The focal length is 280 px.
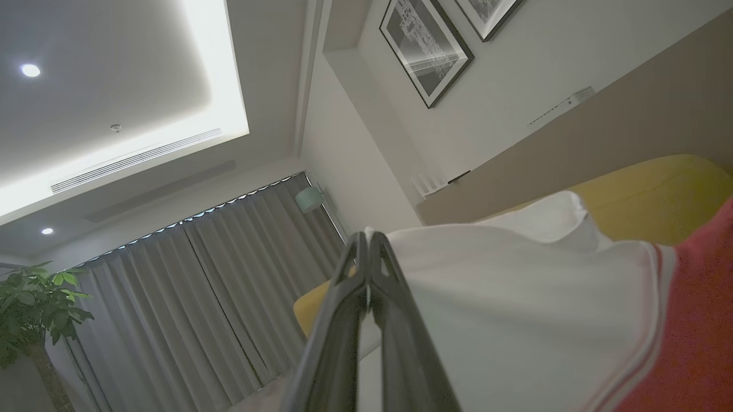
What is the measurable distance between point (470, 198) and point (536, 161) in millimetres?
401

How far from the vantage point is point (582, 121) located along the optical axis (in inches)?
32.36

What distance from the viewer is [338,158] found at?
2.532 m

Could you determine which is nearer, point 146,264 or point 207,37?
point 207,37

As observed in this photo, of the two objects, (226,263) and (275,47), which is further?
(226,263)

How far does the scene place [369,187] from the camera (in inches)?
88.35

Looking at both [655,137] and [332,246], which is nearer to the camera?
[655,137]

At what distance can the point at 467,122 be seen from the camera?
1513 mm

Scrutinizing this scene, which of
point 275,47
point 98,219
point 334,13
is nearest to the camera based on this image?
point 334,13

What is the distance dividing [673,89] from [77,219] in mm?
4028

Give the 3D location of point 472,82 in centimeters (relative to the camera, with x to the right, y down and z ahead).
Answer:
(53.0, -67.9, 138.3)

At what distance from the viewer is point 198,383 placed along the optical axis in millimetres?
2790

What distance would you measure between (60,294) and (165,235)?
41.42 inches

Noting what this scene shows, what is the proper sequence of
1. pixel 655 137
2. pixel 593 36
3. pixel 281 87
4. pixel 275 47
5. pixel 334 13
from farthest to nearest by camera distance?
1. pixel 281 87
2. pixel 275 47
3. pixel 334 13
4. pixel 593 36
5. pixel 655 137

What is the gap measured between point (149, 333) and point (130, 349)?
216 mm

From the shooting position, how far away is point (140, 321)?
2783 mm

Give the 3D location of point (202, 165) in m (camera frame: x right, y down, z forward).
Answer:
(-1.689, -0.540, 2.863)

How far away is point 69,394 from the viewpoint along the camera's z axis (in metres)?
2.251

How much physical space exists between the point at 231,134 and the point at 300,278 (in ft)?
5.711

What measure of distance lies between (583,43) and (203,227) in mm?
3532

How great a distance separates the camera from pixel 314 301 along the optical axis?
248.4 centimetres

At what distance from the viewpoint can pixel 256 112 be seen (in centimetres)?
252.2

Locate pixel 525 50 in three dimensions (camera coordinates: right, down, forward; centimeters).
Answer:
(65.6, -68.7, 111.9)
